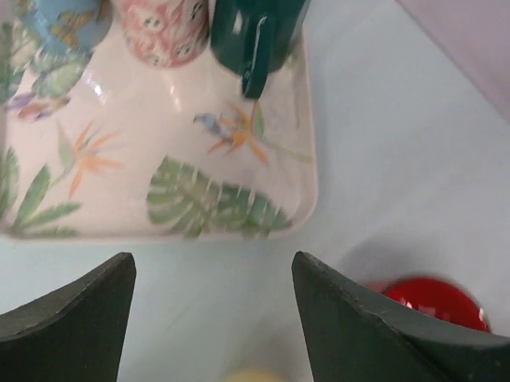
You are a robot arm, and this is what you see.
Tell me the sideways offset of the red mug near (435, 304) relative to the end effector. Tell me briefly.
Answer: 16.3 cm right or so.
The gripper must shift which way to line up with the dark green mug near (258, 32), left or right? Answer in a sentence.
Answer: I'm going with right.
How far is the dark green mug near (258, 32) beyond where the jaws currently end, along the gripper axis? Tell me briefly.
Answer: Still 21.3 cm.
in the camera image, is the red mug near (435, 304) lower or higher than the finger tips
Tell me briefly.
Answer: The red mug near (435, 304) is lower in the camera image.
